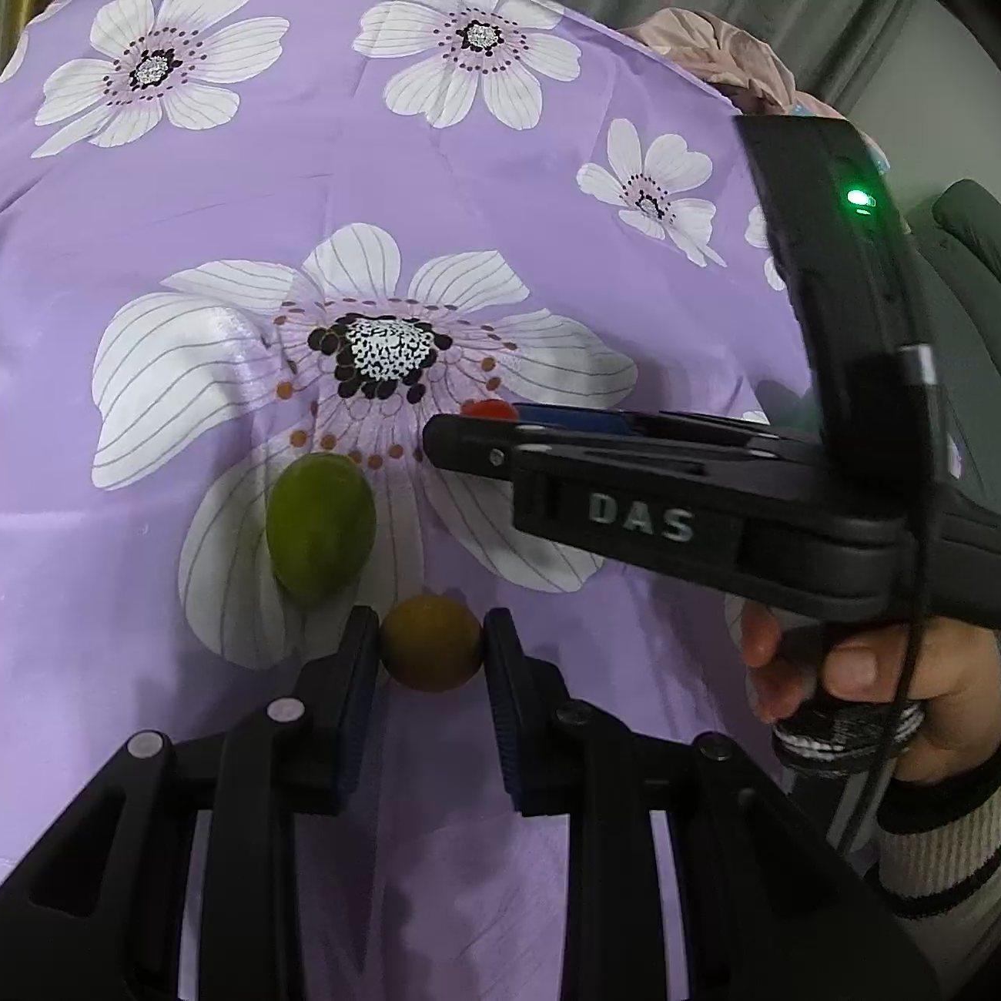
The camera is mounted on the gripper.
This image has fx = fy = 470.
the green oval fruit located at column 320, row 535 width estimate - 32 millimetres
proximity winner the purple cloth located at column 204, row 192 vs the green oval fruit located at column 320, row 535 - the green oval fruit
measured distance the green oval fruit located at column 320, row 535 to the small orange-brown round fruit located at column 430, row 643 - 40 millimetres
